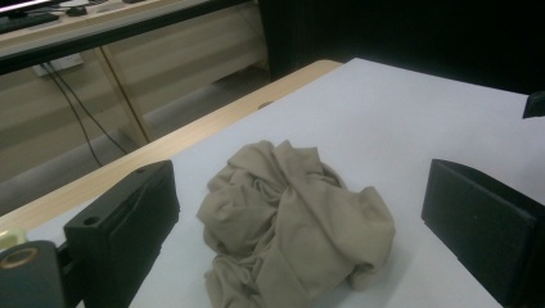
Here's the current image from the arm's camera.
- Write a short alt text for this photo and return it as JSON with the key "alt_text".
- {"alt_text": "A crumpled cloth on a tabletop between two dark gripper jaws"}
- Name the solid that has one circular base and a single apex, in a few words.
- A cone.
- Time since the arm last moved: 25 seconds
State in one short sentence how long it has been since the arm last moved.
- The arm last moved 25 seconds ago.
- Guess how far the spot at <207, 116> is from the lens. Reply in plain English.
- Maybe 557 mm.
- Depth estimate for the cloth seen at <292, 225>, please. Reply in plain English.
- Roughly 228 mm.
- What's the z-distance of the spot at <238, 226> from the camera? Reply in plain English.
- 231 mm.
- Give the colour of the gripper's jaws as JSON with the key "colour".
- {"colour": "black"}
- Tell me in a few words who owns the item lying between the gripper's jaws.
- Can't tell from the photo.
